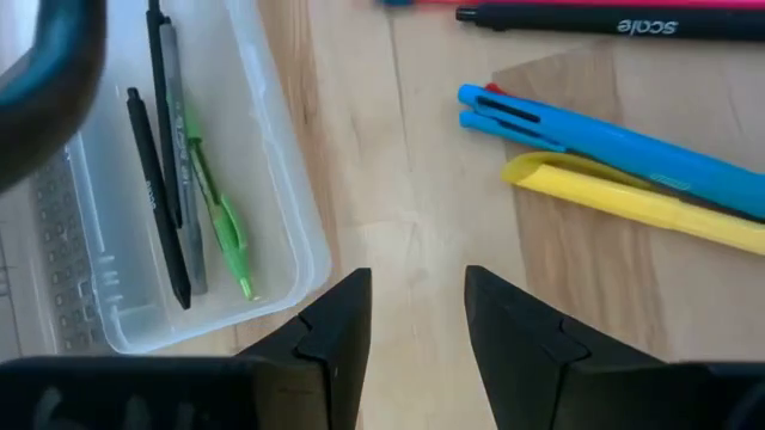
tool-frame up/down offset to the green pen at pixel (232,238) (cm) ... 2.6 down
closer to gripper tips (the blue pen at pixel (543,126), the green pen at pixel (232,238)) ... blue pen
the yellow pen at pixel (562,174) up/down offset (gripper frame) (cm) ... 2.0 up
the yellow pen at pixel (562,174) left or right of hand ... right
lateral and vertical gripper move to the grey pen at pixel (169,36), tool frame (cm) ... 14.6 to the left / 8.1 up
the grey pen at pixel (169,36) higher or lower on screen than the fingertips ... higher
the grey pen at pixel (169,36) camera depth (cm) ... 24.0
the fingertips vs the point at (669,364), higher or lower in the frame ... higher
